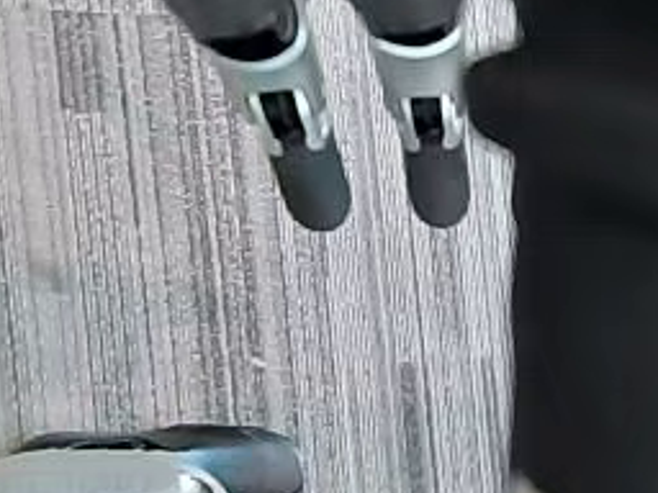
Is pixel (137, 88) out past 2 m from the camera? True or false?
=> false
Quick one: pixel (394, 445) or pixel (577, 252), which is farther out from the camera?
=> pixel (394, 445)
Does pixel (163, 278) fall at a range of less than 0.3 m from the camera? True or false?
=> false
What's the depth of pixel (523, 93) in this frame? No need to be exact.
=> 0.06 m
Depth to pixel (21, 19), please. No need to be exact.
=> 0.64 m
